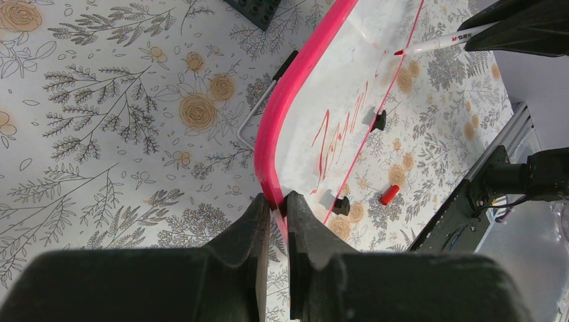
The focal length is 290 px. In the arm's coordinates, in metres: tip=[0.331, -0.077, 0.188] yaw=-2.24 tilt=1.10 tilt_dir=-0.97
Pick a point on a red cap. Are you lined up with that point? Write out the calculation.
Red cap: at (392, 191)
Spot straight below the gripper: (198, 203)
Gap right in the picture ≈ 0.296 m
Gap up in the picture ≈ 0.020 m
Picture right, in the arm's axes = (cos(yaw), sin(yaw)) = (cos(-2.24), sin(-2.24)) = (-0.620, -0.784)
Picture up, in the arm's axes = (-sin(yaw), cos(yaw)) = (0.784, -0.620)
Move = gap right * picture right + gap up * picture up = 0.296 * (-0.620, -0.784) + 0.020 * (0.784, -0.620) = (-0.168, -0.244) m
Target = tip + move = (0.331, -0.077) + (-0.168, -0.244) = (0.163, -0.321) m
Length of the move = sqrt((-0.168)^2 + (-0.244)^2) = 0.296 m
Lined up (within 0.02 m)? 0.296 >= 0.02, so no
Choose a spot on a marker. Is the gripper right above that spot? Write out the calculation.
Marker: at (455, 38)
Spot straight below the gripper: (198, 203)
Gap right in the picture ≈ 0.153 m
Gap up in the picture ≈ 0.132 m
Picture right, in the arm's axes = (cos(yaw), sin(yaw)) = (cos(-2.24), sin(-2.24)) = (-0.620, -0.784)
Picture up, in the arm's axes = (-sin(yaw), cos(yaw)) = (0.784, -0.620)
Move = gap right * picture right + gap up * picture up = 0.153 * (-0.620, -0.784) + 0.132 * (0.784, -0.620) = (0.009, -0.202) m
Target = tip + move = (0.331, -0.077) + (0.009, -0.202) = (0.340, -0.279) m
Length of the move = sqrt(0.009^2 + (-0.202)^2) = 0.202 m
Lined up (within 0.02 m)? 0.202 >= 0.02, so no
